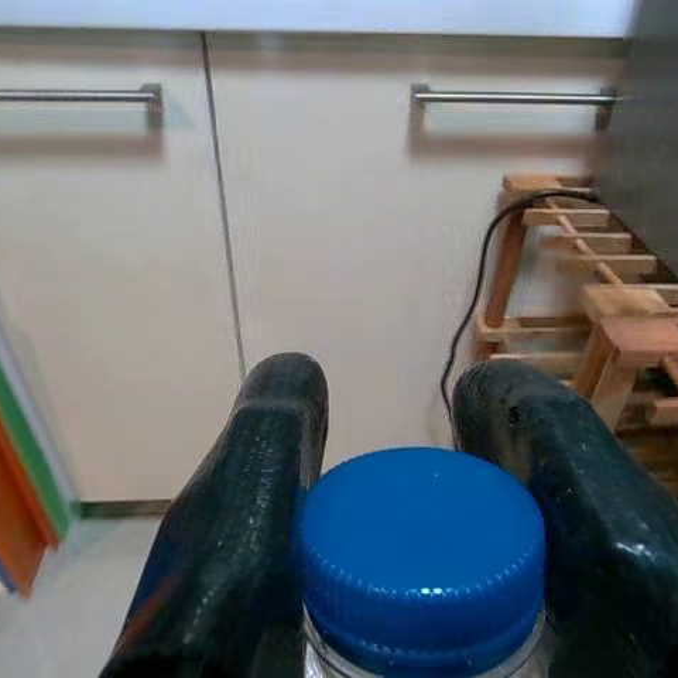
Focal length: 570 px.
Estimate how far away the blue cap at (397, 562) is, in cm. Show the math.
True size ≈ 2.6 cm
Edge pixels: (301, 562), (544, 562)
Size in pixels = 544 − 301 = 243 px
Distance from the camera = focal length × true size ÷ size in pixels = 570 × 2.6 ÷ 243 = 6.1 cm
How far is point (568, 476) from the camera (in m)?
0.065
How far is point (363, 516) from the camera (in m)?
0.065
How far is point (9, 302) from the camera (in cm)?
68.5
